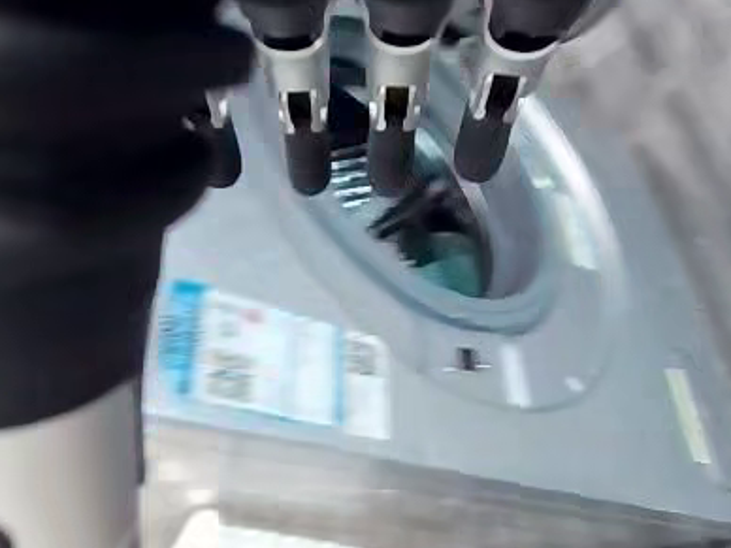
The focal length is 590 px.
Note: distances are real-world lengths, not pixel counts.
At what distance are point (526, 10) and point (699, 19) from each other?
1.25 meters

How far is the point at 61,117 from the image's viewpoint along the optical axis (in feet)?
0.24

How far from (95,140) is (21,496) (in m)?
0.08

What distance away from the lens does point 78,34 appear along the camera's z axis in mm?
62

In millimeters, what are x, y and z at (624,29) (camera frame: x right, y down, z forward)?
(541, -509, 1252)

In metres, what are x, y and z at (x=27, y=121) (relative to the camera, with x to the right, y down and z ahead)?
(-0.039, -0.017, 0.071)

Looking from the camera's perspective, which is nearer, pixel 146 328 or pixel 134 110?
pixel 134 110

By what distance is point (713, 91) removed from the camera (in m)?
1.09

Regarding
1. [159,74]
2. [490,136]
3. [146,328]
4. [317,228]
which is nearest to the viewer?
[159,74]

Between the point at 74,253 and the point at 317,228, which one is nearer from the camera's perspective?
the point at 74,253

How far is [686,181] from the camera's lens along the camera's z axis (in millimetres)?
1090

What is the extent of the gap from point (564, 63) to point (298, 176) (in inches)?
51.28

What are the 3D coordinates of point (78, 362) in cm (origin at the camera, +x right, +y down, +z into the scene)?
(-4.8, 1.5, 10.0)

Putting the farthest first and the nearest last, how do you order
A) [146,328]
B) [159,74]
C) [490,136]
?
[490,136], [146,328], [159,74]

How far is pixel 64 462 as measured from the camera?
0.11 meters

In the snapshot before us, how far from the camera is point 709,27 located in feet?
3.67

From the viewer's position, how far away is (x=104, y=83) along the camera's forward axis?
68 mm

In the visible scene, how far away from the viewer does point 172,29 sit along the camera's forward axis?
0.07 metres

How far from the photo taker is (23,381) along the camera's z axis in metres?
0.10

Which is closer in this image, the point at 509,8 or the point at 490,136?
the point at 509,8

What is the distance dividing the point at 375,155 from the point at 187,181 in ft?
0.40

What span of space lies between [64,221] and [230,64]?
30 millimetres

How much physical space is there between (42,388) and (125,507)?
50 mm
